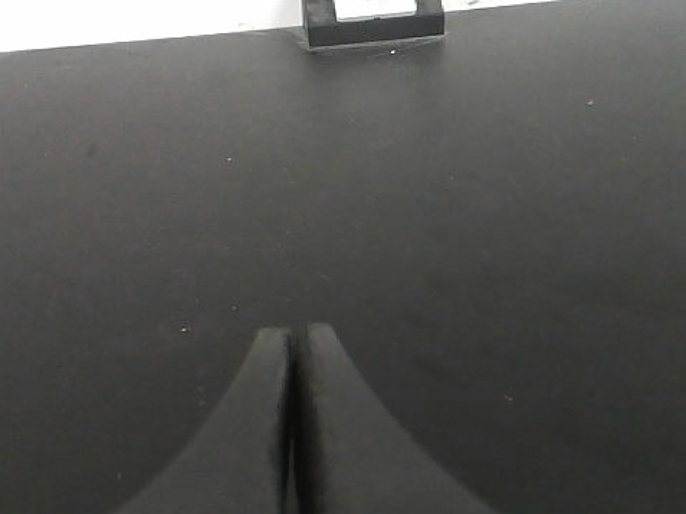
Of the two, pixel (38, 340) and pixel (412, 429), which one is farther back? pixel (38, 340)
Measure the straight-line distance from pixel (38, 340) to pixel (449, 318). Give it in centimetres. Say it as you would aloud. twenty-one centimetres
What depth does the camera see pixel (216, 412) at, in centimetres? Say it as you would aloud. nine centimetres
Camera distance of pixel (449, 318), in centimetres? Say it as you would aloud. thirty-six centimetres
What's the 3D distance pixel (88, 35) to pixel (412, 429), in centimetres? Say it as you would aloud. sixty-six centimetres
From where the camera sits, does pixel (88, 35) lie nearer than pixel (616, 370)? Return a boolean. false
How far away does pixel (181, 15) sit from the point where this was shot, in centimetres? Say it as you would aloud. seventy-eight centimetres
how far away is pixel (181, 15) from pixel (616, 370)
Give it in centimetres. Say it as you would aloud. sixty-four centimetres
